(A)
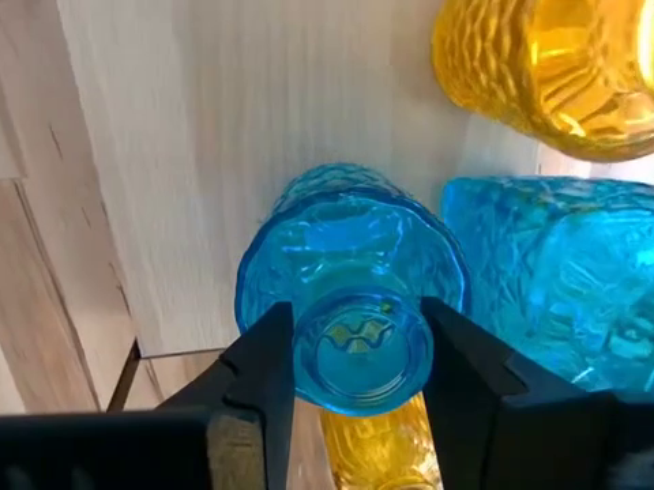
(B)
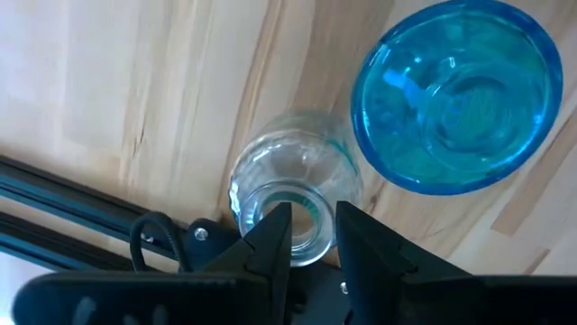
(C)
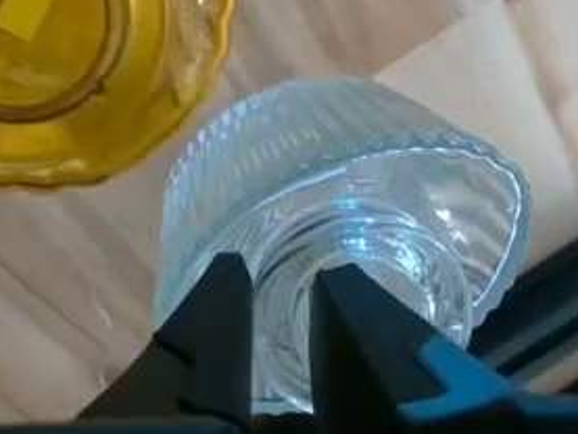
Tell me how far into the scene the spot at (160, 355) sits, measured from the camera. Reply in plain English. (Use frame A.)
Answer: Around 21.8 centimetres.
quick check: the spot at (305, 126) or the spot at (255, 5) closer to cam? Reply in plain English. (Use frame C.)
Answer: The spot at (305, 126) is the nearer one.
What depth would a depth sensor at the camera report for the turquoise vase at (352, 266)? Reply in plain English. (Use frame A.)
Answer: Approximately 10.9 centimetres.
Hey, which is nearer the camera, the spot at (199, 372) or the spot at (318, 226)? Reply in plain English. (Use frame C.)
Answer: The spot at (199, 372).
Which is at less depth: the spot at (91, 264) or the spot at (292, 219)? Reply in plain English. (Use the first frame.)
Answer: The closer one is the spot at (292, 219).
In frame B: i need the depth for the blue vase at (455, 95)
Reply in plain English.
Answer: Close to 10.0 centimetres.
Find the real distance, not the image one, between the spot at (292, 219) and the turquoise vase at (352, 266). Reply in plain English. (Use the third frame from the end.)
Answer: My estimate is 1.9 centimetres.
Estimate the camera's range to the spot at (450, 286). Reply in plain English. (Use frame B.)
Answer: About 4.5 centimetres.
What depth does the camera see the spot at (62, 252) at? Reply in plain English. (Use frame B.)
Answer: About 22.9 centimetres.
